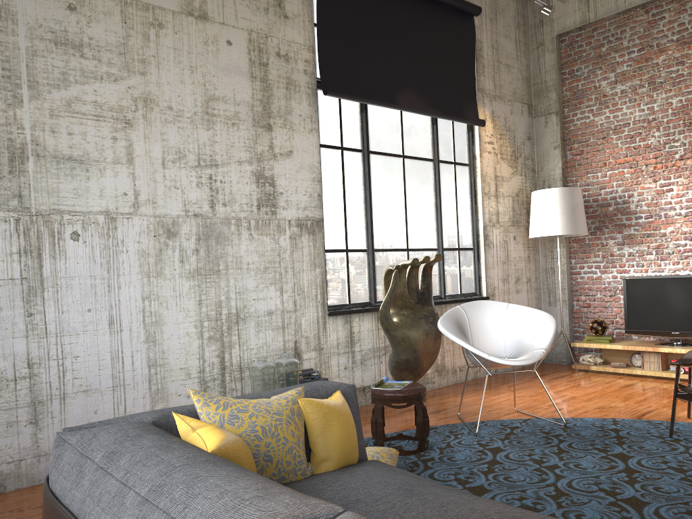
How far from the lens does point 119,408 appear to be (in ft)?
14.6

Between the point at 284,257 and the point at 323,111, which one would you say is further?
the point at 323,111

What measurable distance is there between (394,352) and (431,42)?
3622 mm

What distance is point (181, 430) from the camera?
6.61 ft

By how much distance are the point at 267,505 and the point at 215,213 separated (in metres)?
4.00

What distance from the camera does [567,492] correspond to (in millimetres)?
3460

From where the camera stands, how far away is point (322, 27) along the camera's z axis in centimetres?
579

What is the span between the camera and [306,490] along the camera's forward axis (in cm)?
203

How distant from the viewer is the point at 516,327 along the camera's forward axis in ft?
17.5

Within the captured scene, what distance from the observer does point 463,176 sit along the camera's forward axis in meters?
7.33

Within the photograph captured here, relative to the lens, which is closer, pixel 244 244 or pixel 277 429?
pixel 277 429

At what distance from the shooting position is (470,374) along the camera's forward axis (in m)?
7.15

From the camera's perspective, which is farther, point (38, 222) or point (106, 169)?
point (106, 169)

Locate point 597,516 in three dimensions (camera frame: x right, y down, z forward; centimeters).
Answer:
(131, 124, 312)

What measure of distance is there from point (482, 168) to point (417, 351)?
290cm

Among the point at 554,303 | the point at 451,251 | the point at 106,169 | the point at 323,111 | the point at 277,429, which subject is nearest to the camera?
the point at 277,429

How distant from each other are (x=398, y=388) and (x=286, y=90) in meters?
2.93

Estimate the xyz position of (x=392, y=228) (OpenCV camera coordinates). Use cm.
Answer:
(50, -55, 650)

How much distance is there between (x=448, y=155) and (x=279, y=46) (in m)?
2.57

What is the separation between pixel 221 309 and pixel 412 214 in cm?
265

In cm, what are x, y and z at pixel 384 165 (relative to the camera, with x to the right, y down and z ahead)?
(42, -122, 646)

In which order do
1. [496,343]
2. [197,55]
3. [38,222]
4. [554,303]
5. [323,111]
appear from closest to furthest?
[38,222], [197,55], [496,343], [323,111], [554,303]

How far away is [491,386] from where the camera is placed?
6720 mm
